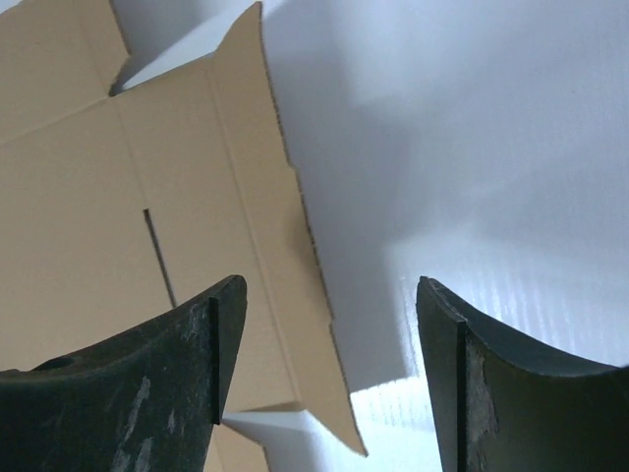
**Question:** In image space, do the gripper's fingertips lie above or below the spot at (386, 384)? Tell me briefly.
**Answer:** The gripper's fingertips appear above the spot at (386, 384) in the 2D image.

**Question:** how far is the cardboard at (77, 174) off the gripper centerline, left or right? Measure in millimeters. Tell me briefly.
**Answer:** Looks like 151 mm to the left.

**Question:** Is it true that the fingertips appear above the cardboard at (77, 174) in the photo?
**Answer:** No.

